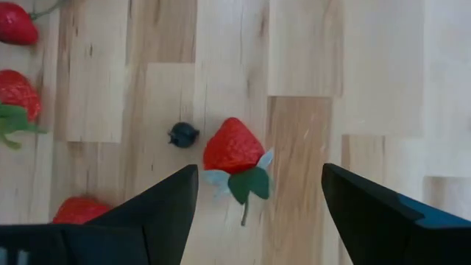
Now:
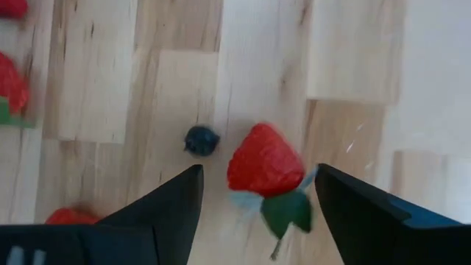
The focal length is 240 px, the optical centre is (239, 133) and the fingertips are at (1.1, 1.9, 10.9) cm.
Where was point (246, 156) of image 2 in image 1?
[217, 143]
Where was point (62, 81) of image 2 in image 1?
[68, 93]
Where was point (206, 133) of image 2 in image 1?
[186, 128]
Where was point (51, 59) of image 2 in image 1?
[58, 76]
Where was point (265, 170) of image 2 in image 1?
[231, 153]
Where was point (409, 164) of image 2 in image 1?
[355, 145]
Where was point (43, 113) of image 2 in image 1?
[53, 120]
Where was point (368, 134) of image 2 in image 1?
[320, 122]
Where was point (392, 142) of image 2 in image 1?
[340, 128]
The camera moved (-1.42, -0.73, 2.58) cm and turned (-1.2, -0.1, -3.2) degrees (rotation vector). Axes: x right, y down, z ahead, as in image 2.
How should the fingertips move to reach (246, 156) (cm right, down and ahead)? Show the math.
In image 1: (217, 143)
Lens distortion: small
Without the rotation = (217, 143) rotated by (1.2, 0.1, 3.2) degrees = (217, 137)
Disparity in x = 217 - 246 = -29 px
Pixels from centre = 217 - 239 = -22 px
Depth = (focal length * move right - pixels from centre * move ahead) / disparity = (240 * (-1.42) - (-22) * 2.58) / (-29) = (-340.8 - (-56.76)) / (-29) = -284.04 / (-29) = 9.8 cm
Right of the camera = (x - centre x) * depth / focal length = (246 - 239) * 9.8 / 240 = 0.3 cm
Down from the camera = (y - centre y) * depth / focal length = (156 - 133) * 9.8 / 240 = 0.9 cm
From the fingertips = (right, down, depth) - fingertips = (0.3, 0.9, 9.8) - (1.1, 1.9, 10.9) = (-0.8, -1.0, -1.1) cm
Between the fingers? maybe
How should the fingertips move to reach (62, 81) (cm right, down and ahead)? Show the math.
In image 1: (68, 93)
Lens distortion: small
Without the rotation = (68, 93) rotated by (1.2, 0.1, 3.2) degrees = (71, 78)
Disparity in x = 71 - 62 = 9 px, too small to triangulate
Estimated depth: about 12.2 cm
Right of the camera = (x - centre x) * depth / focal length = (62 - 239) * 12.2 / 240 = -9.0 cm
Down from the camera = (y - centre y) * depth / focal length = (81 - 133) * 12.2 / 240 = -2.6 cm
From the fingertips = (right, down, depth) - fingertips = (-9.0, -2.6, 12.2) - (1.1, 1.9, 10.9) = (-10.1, -4.5, 1.3) cm
Between the fingers? no
